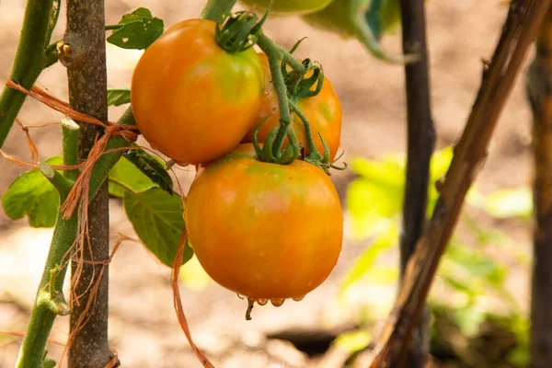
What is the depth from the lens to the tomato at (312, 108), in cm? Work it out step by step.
Opposite edges: (259, 52), (332, 161)
Real span parallel to the image plane ≈ 5.8 cm
Span in pixels = √((332 - 259)² + (161 - 52)²) = 131 px
Focal length ≈ 2000 px
Depth = focal length · real span / span in pixels = 2000 · 5.8 / 131 = 88.5 cm
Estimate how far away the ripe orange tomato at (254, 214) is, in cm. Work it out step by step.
Opposite edges: (250, 143), (251, 300)
Real span parallel to the image plane ≈ 6.8 cm
Span in pixels = √((251 - 250)² + (300 - 143)²) = 157 px
Depth = focal length · real span / span in pixels = 2000 · 6.8 / 157 = 86.6 cm
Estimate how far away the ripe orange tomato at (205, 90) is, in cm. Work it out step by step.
Opposite edges: (197, 18), (197, 164)
Real span parallel to the image plane ≈ 6.3 cm
Span in pixels = 164 - 18 = 146 px
Depth = focal length · real span / span in pixels = 2000 · 6.3 / 146 = 86.3 cm
